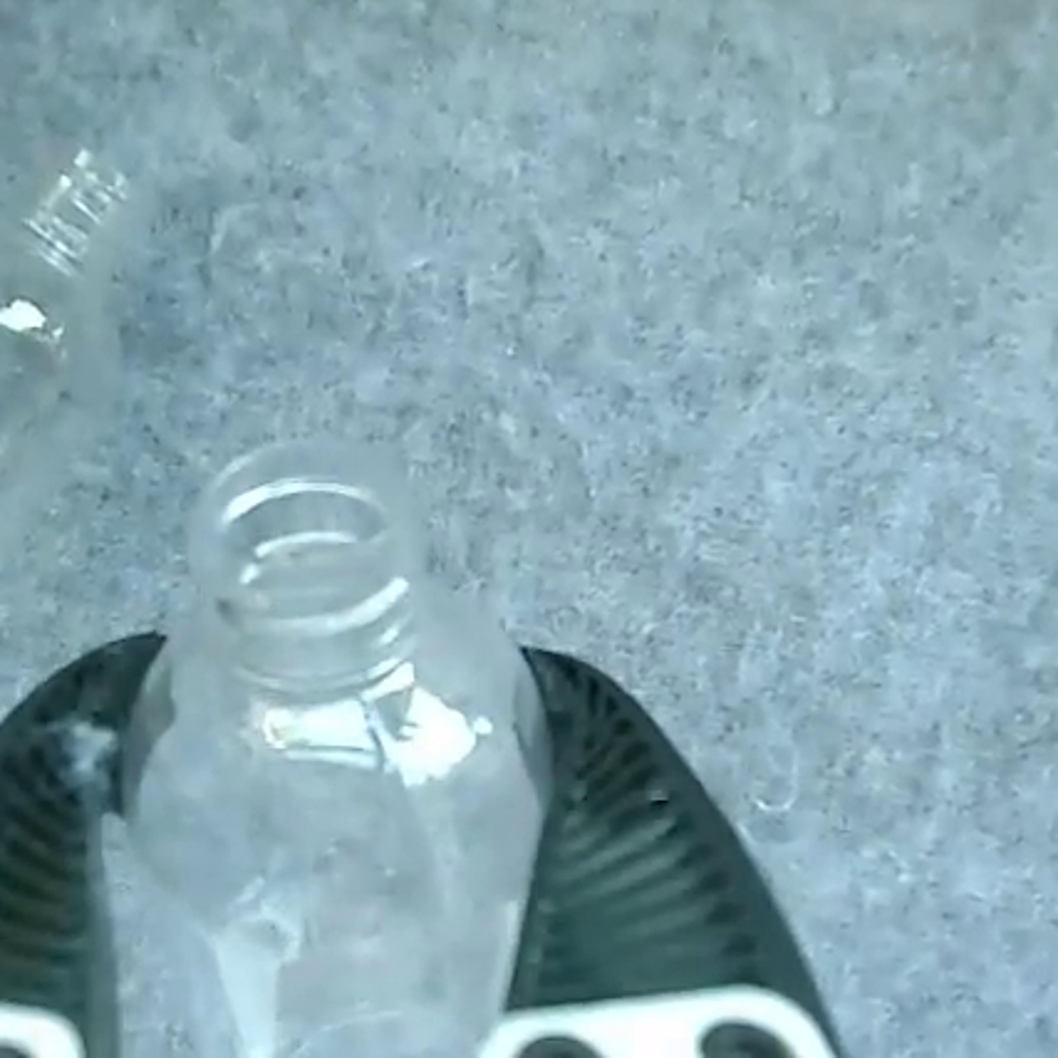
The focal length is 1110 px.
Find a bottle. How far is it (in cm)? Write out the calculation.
Position in the image: (335, 749)
Opposite edges: (125, 750), (543, 750)
Apparent size = 543 − 125 = 418 px
Real size ≈ 3.9 cm
Distance from the camera = focal length × real size / apparent size = 1110 × 3.9 / 418 = 10.4 cm
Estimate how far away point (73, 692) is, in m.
0.109
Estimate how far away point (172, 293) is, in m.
0.191
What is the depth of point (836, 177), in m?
0.212
